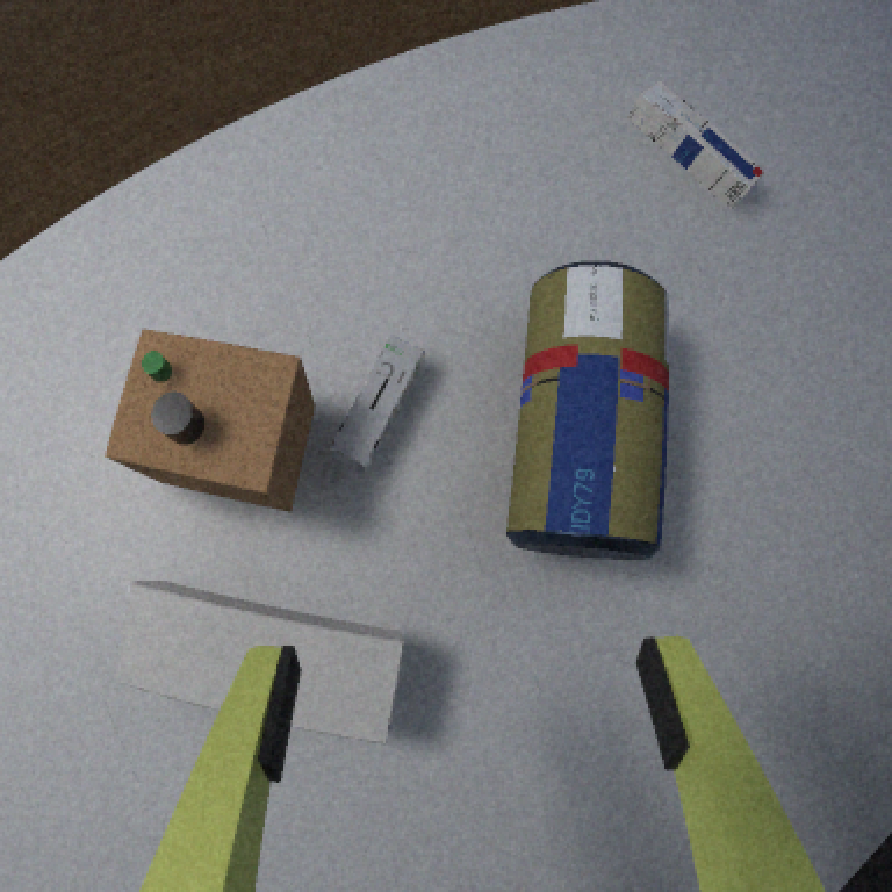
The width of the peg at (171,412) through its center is 1.5 centimetres.
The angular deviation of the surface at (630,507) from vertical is 78°.
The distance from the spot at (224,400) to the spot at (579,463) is 13.4 centimetres.
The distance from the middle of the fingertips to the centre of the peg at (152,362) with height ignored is 13.2 centimetres.
